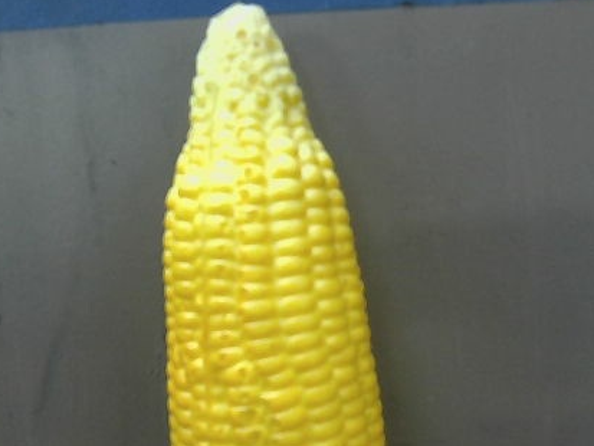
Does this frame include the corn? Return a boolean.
true
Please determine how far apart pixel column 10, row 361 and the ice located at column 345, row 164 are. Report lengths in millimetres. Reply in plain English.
No ice in view, so I can't say.
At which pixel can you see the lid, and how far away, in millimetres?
I'd need a view that shows the lid, and this one doesn't.
